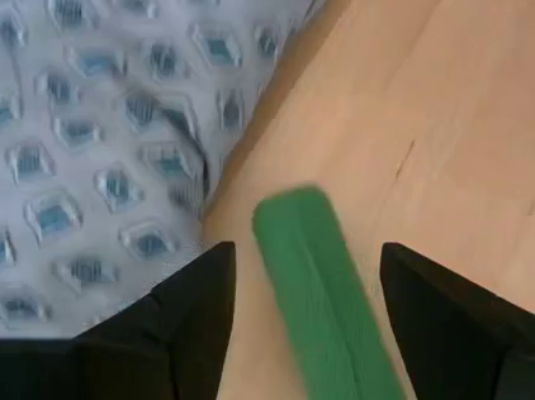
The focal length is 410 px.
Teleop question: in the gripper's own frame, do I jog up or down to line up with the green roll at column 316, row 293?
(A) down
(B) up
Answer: A
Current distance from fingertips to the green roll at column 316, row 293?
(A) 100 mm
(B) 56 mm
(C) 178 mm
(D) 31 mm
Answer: B
